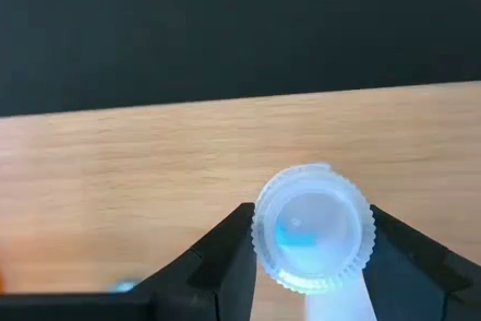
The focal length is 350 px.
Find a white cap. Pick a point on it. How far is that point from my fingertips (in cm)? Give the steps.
Where the fingertips would meet: pixel (308, 220), depth ≈ 11.0 cm
White cap: pixel (312, 233), depth ≈ 8.8 cm
Forward = object depth - fingertip depth = 8.8 - 11.0 = -2.2 cm
Right of the fingertips ≈ -0.1 cm
Down from the fingertips ≈ 0.0 cm
Total distance = √(forward² + right² + down²) = √((-2.2)² + (-0.1)² + 0.0²) = 2.2 cm
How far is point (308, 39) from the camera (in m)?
0.192
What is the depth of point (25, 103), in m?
0.198
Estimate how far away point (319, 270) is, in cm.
8.7
